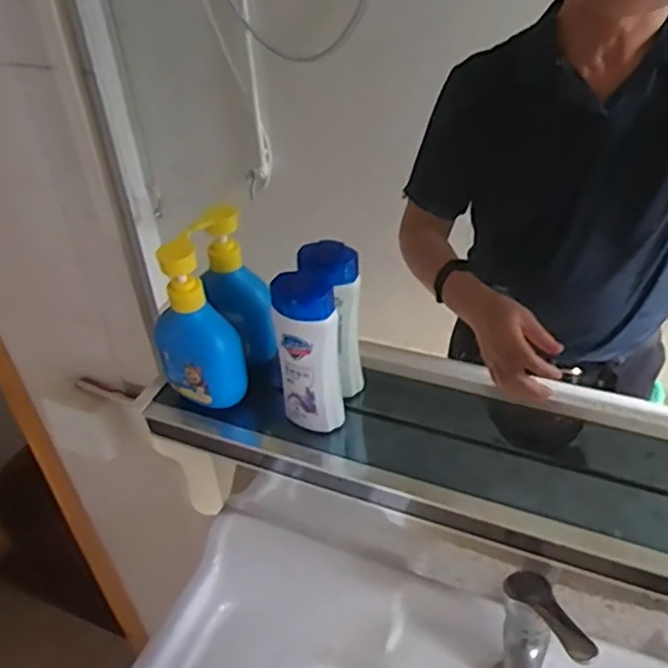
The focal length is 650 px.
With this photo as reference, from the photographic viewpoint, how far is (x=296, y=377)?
571 mm

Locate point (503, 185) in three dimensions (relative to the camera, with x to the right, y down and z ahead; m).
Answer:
(0.247, -0.215, 0.948)

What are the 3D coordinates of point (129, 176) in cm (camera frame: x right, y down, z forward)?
(-68.8, -52.9, 219.6)

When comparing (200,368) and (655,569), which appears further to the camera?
(200,368)

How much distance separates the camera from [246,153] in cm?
202.4

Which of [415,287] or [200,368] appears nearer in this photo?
[200,368]

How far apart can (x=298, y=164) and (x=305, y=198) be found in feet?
0.37

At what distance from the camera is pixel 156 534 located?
4.499 feet

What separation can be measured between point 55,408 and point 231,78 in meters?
1.44

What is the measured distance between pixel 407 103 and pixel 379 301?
62.9 cm

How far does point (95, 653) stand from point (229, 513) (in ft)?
4.11

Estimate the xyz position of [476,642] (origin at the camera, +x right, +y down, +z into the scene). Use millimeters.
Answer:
(159, 346, 732)

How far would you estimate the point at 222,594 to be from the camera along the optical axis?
813mm

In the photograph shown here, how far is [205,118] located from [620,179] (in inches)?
60.18

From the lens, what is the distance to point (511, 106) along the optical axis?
35.25 inches

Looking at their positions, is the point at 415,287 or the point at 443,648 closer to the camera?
the point at 443,648

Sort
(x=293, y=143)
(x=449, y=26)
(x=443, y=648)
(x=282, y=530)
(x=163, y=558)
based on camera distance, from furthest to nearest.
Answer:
(x=293, y=143), (x=449, y=26), (x=163, y=558), (x=282, y=530), (x=443, y=648)

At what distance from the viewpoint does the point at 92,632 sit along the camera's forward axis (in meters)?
1.80

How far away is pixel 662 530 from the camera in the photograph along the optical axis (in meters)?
0.76

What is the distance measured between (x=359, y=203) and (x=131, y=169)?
2.550 feet

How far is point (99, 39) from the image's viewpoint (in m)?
1.80

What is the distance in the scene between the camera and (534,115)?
2.884ft

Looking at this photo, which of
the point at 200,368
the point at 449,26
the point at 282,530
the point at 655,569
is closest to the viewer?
the point at 655,569
